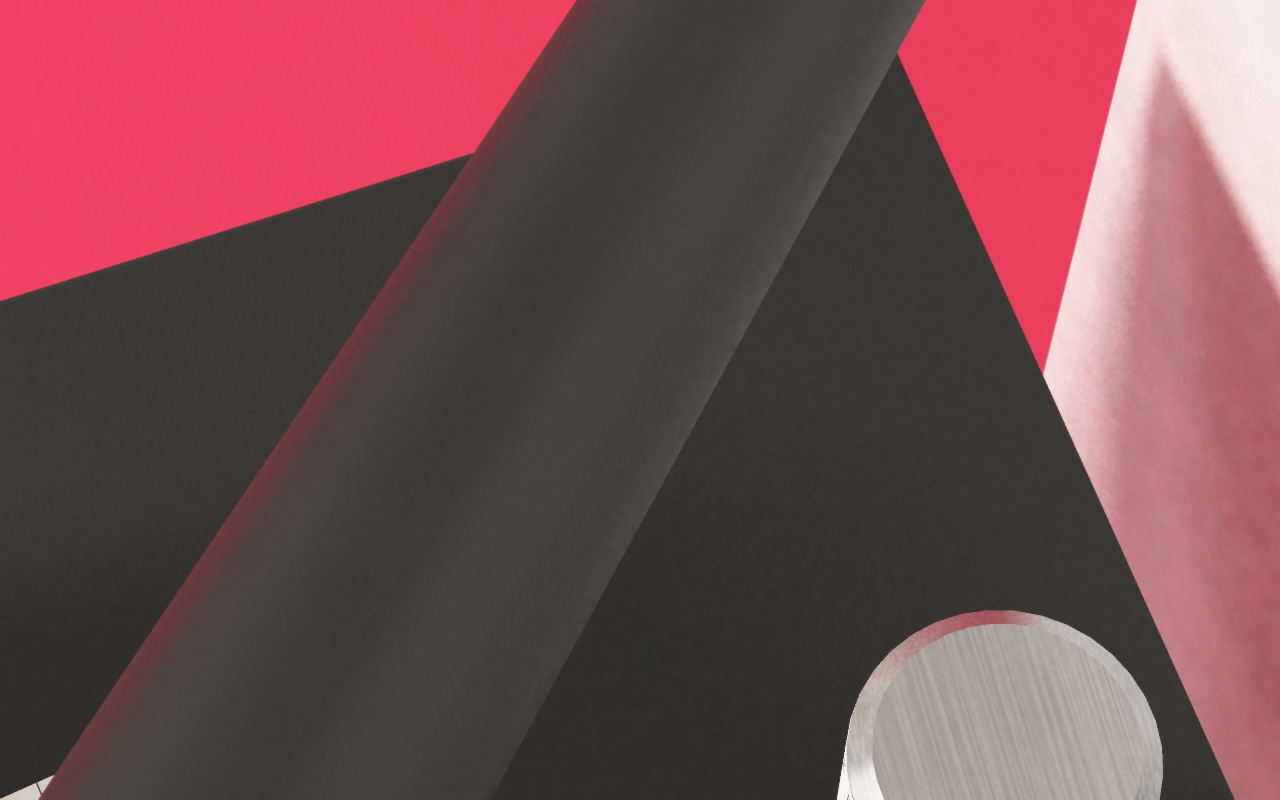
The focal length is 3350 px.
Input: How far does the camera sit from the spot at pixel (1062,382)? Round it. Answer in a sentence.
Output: Its depth is about 101 cm.
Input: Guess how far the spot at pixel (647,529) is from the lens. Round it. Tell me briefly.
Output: Roughly 72 cm.
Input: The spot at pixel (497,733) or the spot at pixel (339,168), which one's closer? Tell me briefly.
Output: The spot at pixel (497,733), it seems.
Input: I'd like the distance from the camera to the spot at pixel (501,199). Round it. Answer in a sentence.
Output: I'd say 44 cm.
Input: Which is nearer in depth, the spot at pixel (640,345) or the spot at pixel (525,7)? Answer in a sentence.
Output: The spot at pixel (640,345) is nearer the lens.
